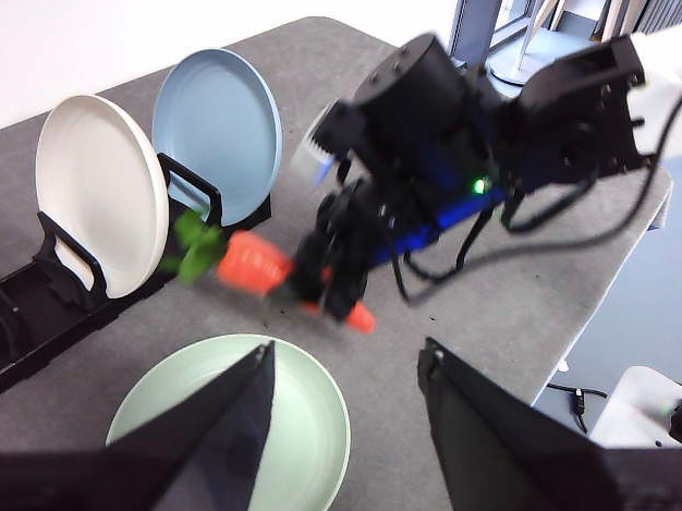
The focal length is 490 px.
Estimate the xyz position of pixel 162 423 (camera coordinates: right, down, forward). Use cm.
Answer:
(-3.2, 3.0, 8.9)

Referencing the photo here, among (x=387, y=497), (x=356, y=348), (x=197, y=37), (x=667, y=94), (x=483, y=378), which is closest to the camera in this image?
(x=483, y=378)

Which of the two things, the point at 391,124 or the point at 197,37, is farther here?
the point at 197,37

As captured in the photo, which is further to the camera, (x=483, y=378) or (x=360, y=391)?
(x=360, y=391)

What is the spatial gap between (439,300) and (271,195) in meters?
0.262

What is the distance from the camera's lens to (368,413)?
46.2 cm

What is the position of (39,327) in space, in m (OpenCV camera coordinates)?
(-0.299, 0.071, 0.499)

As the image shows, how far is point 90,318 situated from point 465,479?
0.482m

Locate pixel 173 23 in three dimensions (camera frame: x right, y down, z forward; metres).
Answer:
(-0.281, -0.391, 0.842)

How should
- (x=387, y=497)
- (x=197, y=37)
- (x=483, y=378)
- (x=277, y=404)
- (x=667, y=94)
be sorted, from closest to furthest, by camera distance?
(x=483, y=378), (x=667, y=94), (x=387, y=497), (x=277, y=404), (x=197, y=37)

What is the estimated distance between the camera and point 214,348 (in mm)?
484

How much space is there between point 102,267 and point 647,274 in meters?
1.723

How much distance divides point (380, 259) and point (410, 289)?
17.5cm

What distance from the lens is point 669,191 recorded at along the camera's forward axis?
0.719 meters

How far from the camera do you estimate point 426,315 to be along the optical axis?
54.2 centimetres

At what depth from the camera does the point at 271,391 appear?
0.127 meters

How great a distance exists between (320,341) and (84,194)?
291 mm

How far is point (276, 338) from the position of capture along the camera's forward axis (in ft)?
1.677

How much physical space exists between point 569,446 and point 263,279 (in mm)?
357

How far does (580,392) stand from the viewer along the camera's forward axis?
1331 millimetres

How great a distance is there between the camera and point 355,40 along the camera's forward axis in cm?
98.2

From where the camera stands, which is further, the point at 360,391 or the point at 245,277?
the point at 360,391

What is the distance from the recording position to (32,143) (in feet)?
2.347
